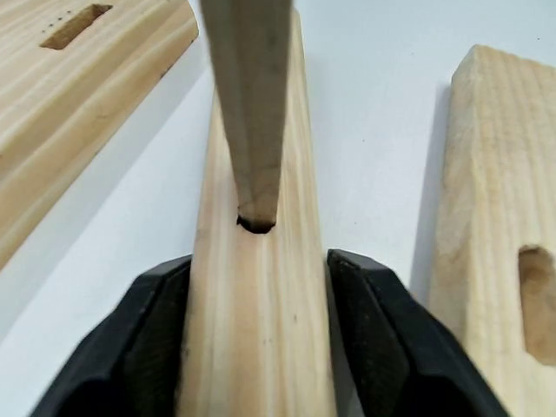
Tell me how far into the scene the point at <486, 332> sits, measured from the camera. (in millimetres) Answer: Roughly 74 millimetres
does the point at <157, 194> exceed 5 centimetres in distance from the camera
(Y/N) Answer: Y
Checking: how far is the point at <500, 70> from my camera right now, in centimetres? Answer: Roughly 13.1 centimetres
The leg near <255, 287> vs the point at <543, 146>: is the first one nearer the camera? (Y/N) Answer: Y
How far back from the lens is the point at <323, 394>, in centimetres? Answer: Roughly 6.8 centimetres
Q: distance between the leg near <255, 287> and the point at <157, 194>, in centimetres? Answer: Roughly 7.5 centimetres
